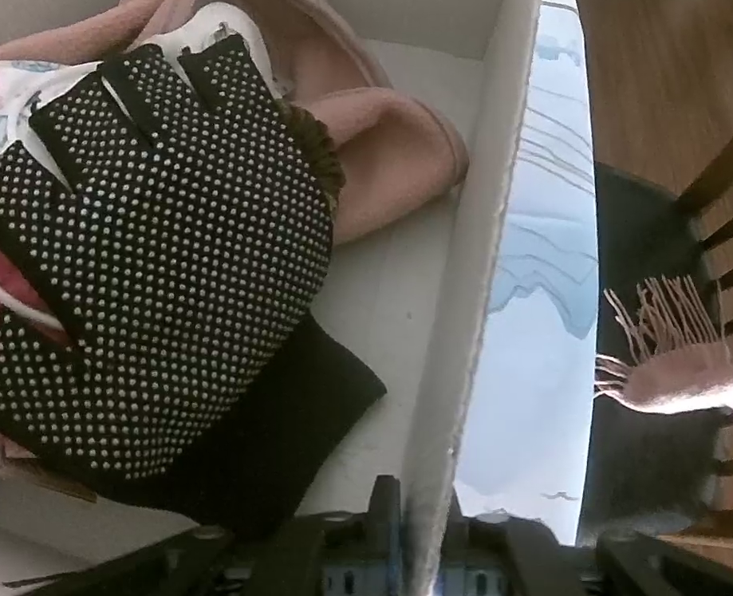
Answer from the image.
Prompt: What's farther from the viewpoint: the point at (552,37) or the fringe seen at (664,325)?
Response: The fringe seen at (664,325).

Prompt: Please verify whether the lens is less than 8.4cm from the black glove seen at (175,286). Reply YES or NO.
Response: NO.

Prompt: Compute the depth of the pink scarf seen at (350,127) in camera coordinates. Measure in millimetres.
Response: 218mm.

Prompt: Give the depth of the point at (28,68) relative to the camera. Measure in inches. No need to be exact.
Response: 7in.

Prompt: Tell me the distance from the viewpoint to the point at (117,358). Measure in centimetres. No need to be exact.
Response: 16cm.

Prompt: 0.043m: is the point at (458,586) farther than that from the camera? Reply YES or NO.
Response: YES.

